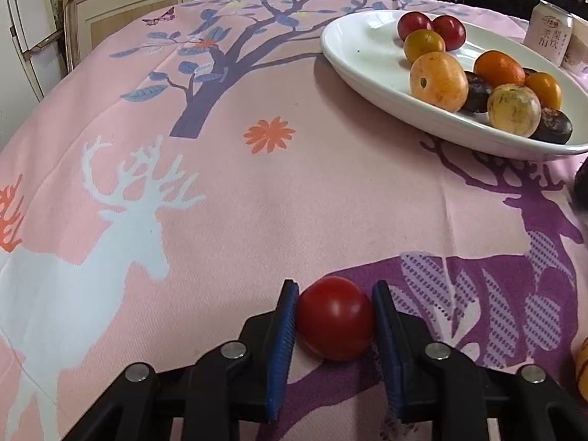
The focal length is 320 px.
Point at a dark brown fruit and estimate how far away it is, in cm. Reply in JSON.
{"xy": [479, 89], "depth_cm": 20.4}
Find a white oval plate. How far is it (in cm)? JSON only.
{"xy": [363, 47], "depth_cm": 28.0}
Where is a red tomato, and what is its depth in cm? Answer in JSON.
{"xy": [334, 314], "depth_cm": 10.3}
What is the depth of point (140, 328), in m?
0.114
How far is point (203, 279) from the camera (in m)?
0.134
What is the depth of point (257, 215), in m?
0.159
